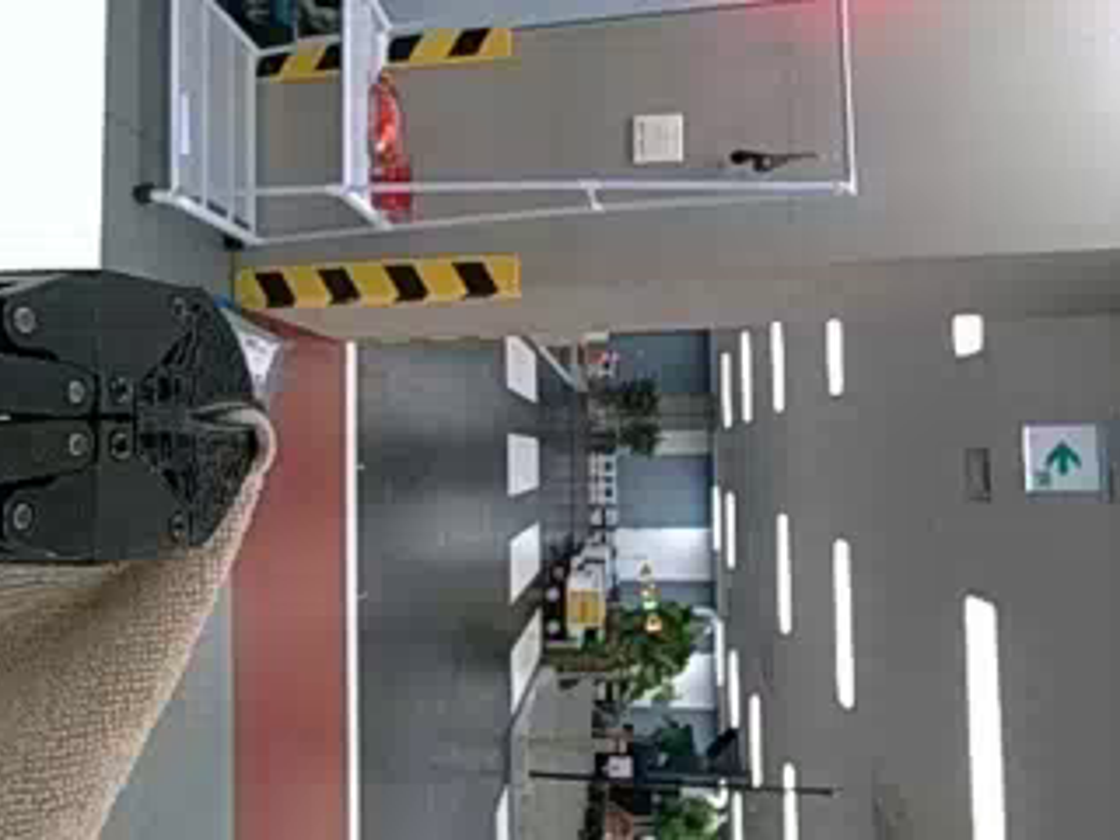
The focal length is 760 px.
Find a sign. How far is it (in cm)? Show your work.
Location: (1062, 446)
Edges: (1023, 458), (1100, 458)
Size in pixels = 1100 - 1023 = 77 px
Physical size ≈ 24.3 cm
Depth = focal length * physical size / size in pixels = 760 * 24.3 / 77 = 239.8 cm
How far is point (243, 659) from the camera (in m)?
2.120
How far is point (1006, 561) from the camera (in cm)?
331.2
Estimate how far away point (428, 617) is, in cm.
404.7
